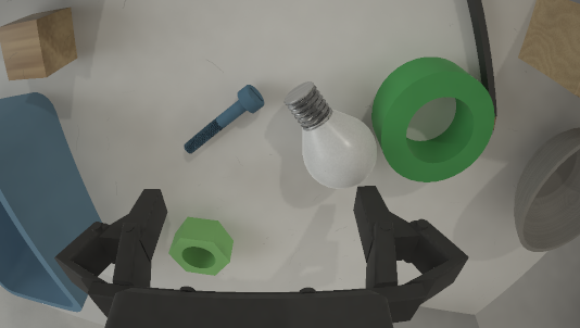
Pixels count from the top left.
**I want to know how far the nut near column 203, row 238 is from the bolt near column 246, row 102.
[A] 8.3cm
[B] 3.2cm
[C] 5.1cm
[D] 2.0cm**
A

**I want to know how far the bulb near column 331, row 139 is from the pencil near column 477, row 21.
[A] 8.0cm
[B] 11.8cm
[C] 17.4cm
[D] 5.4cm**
A

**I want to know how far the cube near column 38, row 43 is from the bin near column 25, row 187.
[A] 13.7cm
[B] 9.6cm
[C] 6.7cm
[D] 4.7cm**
C

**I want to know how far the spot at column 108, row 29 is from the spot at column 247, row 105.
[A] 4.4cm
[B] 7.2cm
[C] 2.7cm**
B

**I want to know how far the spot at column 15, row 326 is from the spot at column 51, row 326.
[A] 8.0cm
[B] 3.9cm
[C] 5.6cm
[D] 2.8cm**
A

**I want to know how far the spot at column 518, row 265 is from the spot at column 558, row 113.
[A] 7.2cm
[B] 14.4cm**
B

